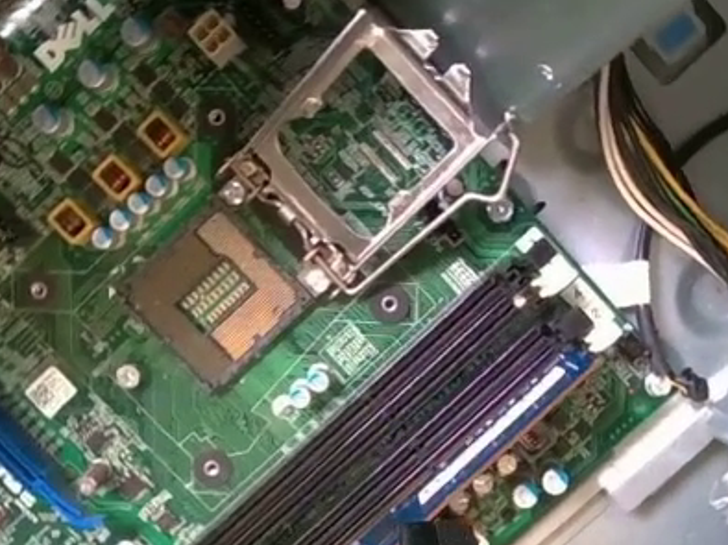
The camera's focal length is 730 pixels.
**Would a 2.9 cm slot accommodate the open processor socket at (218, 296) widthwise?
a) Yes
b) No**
b)

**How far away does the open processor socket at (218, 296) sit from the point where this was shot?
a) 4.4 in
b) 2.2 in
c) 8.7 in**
c)

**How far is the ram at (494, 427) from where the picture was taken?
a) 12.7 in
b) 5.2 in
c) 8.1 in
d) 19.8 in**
c)

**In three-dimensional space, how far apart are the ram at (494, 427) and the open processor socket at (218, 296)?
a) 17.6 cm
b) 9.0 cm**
b)

